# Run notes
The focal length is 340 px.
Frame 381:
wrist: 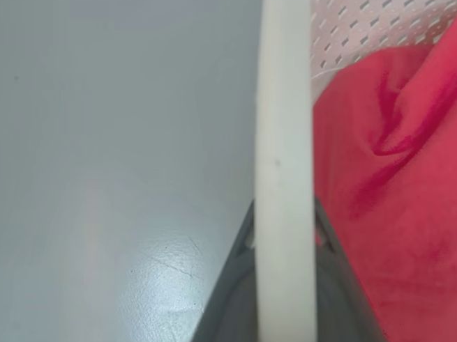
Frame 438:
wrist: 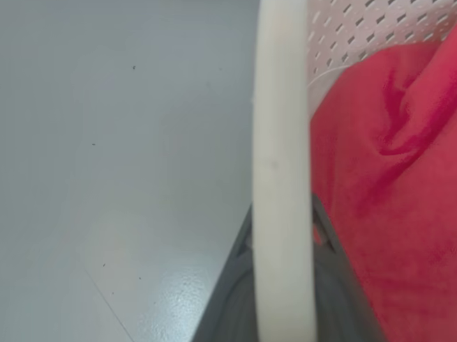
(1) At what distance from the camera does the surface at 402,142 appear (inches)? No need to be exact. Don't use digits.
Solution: five inches
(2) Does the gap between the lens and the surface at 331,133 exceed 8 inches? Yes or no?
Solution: no
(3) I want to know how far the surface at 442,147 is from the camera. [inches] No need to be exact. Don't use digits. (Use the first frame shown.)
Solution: five inches
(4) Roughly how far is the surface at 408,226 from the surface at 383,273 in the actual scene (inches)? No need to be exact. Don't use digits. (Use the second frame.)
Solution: one inch
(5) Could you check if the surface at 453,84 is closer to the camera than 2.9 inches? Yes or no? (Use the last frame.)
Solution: no
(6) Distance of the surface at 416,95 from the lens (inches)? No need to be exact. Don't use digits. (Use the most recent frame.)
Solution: five inches
